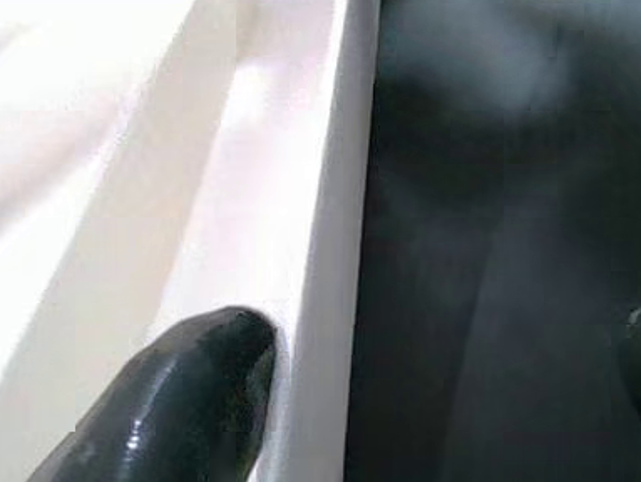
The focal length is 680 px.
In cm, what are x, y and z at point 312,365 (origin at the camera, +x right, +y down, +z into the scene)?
(-0.1, 2.0, 11.3)

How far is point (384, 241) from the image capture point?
0.198m

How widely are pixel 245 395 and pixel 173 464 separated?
0.019 m

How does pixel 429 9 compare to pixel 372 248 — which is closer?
pixel 372 248

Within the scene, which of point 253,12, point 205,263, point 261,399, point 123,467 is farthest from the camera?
point 253,12

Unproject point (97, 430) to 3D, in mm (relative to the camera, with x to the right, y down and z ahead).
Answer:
(-21, 18, 66)

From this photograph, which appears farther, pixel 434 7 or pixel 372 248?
pixel 434 7

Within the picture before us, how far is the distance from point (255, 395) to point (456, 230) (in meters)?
0.118

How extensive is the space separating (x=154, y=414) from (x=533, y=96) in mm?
194

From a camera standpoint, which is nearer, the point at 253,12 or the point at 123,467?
the point at 123,467

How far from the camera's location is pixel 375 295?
0.183 meters

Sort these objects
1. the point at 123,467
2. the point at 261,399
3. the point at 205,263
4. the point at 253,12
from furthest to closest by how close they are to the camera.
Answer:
the point at 253,12
the point at 205,263
the point at 261,399
the point at 123,467

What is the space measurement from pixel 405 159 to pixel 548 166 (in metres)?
0.045

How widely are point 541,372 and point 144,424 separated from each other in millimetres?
110

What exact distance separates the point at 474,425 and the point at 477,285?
0.042m

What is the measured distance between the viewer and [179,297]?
0.170m

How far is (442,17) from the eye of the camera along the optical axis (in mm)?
277

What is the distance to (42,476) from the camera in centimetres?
6.4

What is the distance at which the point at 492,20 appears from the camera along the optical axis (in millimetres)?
267

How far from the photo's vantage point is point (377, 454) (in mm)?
150

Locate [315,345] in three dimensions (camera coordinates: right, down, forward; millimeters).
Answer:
(-1, 18, 115)

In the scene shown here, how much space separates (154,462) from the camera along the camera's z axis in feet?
0.209

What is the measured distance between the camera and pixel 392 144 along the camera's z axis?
0.751 ft
